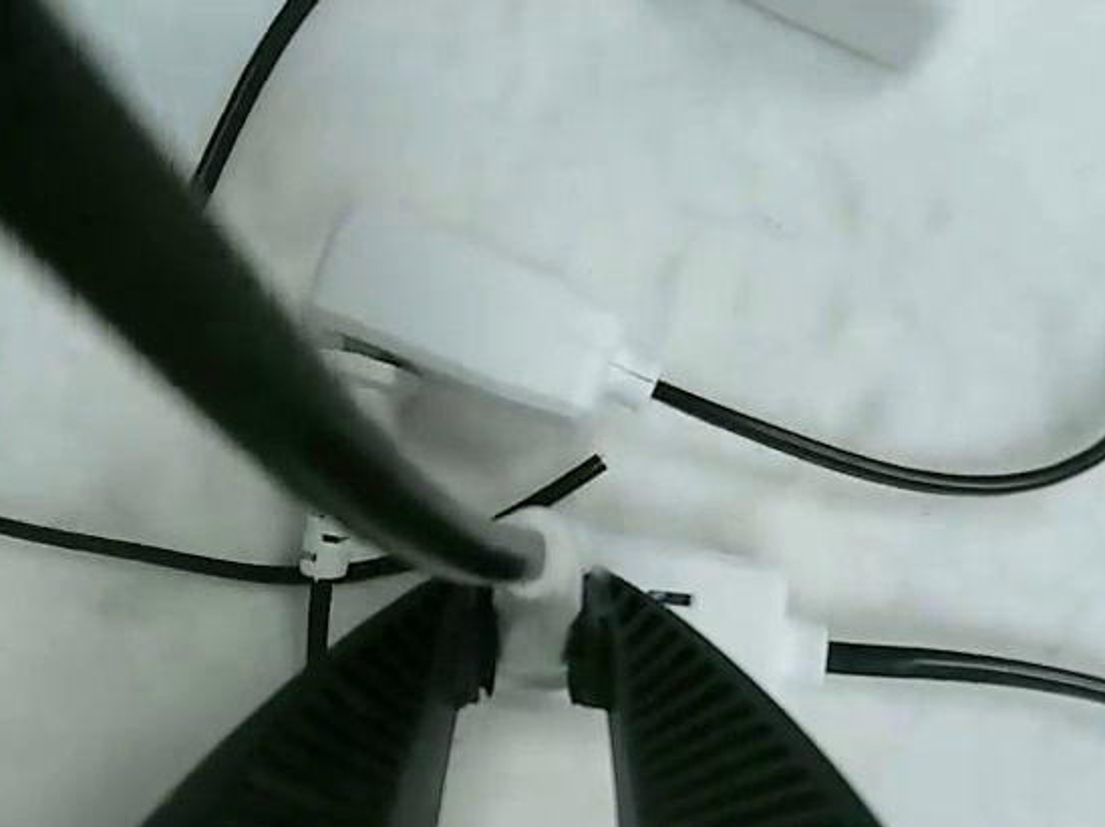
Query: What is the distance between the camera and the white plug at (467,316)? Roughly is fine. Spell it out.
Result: One hundred thirty-seven millimetres.
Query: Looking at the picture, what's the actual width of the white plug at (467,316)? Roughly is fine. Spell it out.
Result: Twenty millimetres.
